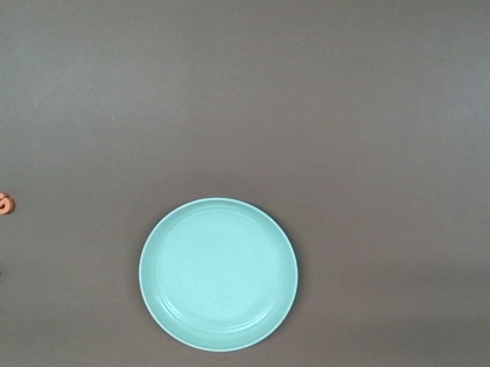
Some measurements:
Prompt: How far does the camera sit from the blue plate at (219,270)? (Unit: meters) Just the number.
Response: 0.582

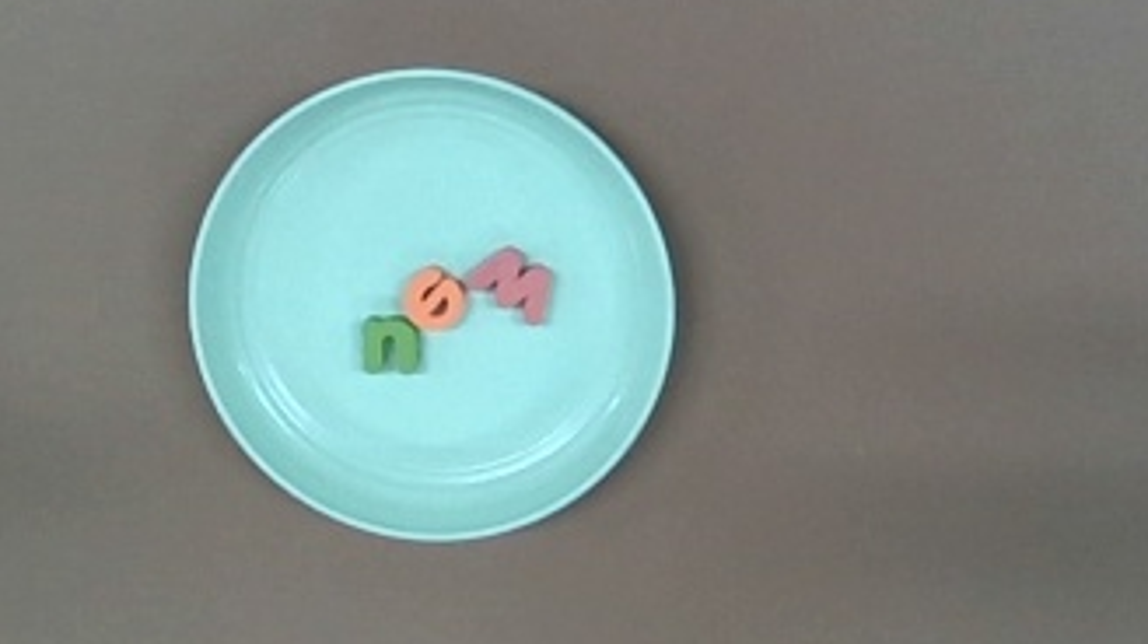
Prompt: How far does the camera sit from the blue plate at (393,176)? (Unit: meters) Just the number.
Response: 0.561

